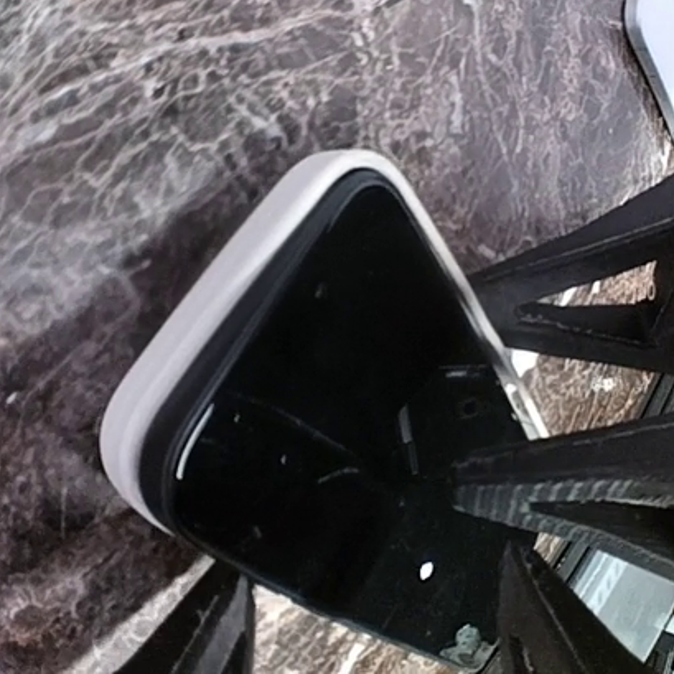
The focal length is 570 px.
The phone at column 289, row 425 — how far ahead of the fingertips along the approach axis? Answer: 0.007 m.
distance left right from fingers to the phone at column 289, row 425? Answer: 0.014 m to the left.
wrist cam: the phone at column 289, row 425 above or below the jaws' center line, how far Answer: 0.031 m up.
